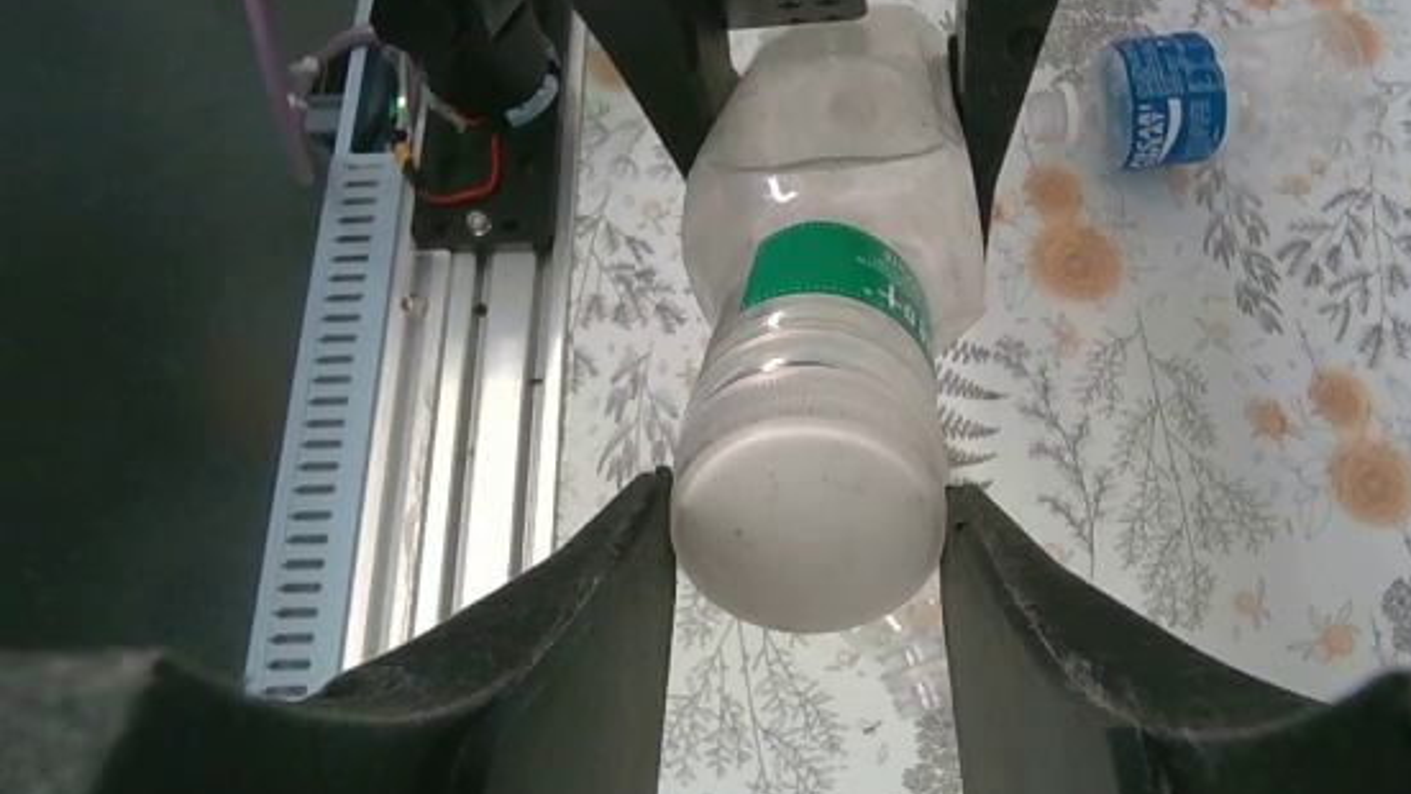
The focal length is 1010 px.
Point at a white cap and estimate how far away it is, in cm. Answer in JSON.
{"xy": [810, 487], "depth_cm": 13.6}
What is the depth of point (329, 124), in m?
0.54
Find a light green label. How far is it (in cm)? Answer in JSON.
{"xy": [815, 257], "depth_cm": 17.2}
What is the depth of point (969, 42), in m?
0.21
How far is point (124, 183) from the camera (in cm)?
52.2
